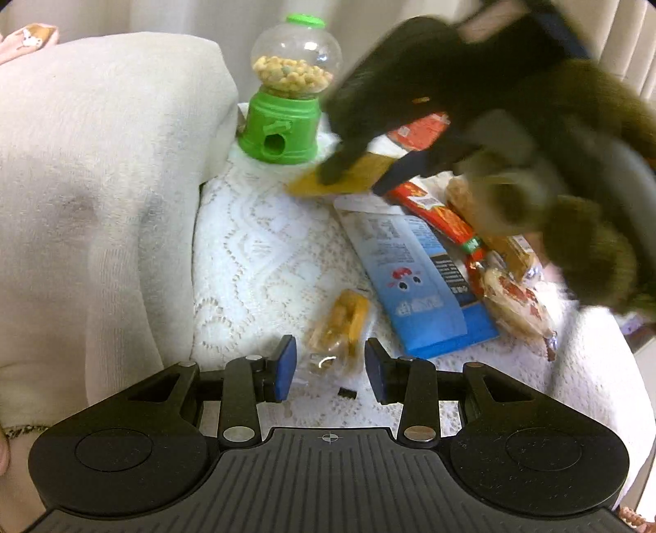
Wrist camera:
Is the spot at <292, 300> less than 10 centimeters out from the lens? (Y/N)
N
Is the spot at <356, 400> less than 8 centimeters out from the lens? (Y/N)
N
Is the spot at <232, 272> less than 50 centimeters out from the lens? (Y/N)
Y
